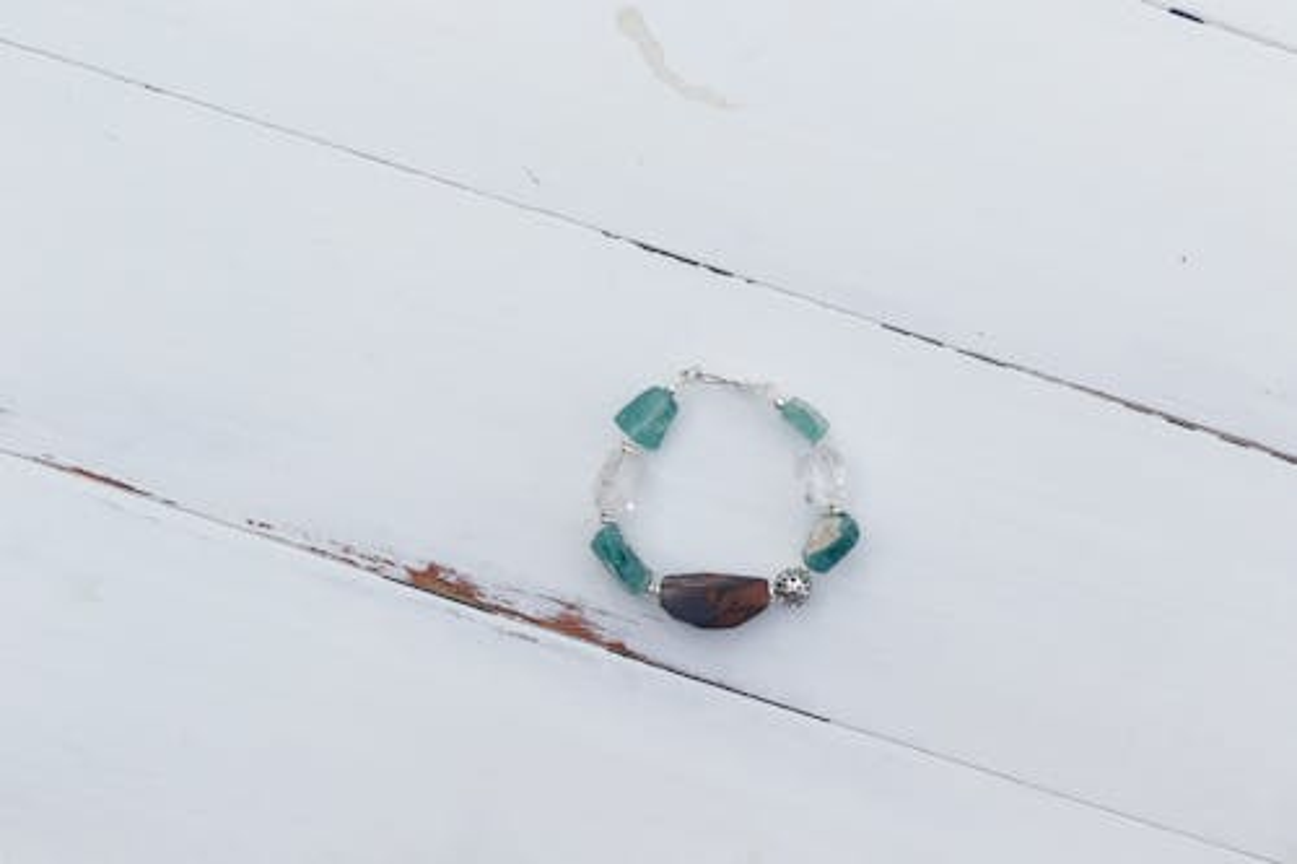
In this picture, how far from the camera is the beaded bracelet @ (722,587)? Round it.
Answer: About 26 inches from the camera.
Distance between the surface at (935,211) and the beaded bracelet @ (722,587) please
Round it.
Answer: That's roughly 5 inches.
How far is the surface at (1033,237) from me, looking through this camera? Round it.
Answer: It's roughly 27 inches from the lens.
